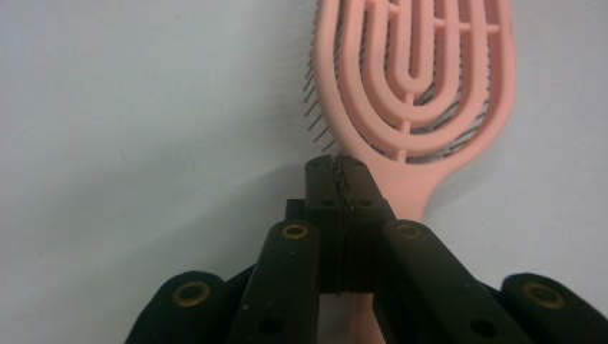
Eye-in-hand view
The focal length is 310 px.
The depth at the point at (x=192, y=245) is 0.116 metres.
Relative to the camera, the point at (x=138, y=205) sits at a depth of 0.120 metres.
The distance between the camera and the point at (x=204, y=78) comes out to 0.138 metres.
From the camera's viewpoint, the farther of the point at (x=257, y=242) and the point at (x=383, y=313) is the point at (x=257, y=242).
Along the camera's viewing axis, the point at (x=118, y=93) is 0.135 metres out.
